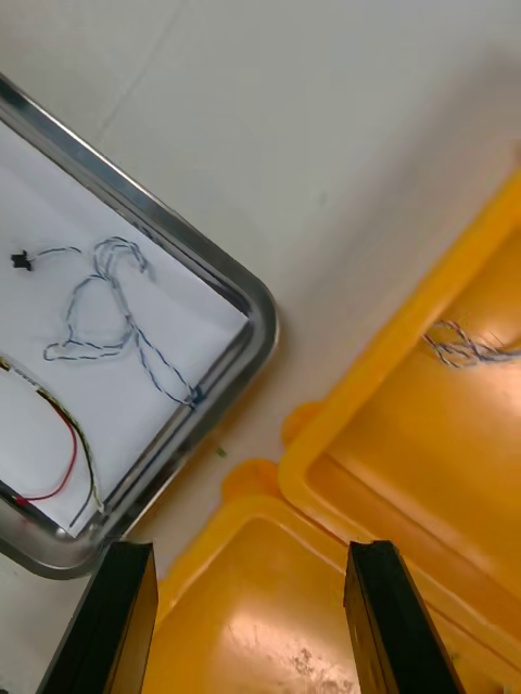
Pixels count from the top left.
Taking depth into account, pixel (34,211) and pixel (134,483) are 0.199 meters apart.
distance from pixel (462,411) to pixel (166,604) is roughly 0.236 meters
The depth of pixel (287,142) is 0.276 meters.
Pixel (88,384) and pixel (287,142) are 0.212 meters apart.
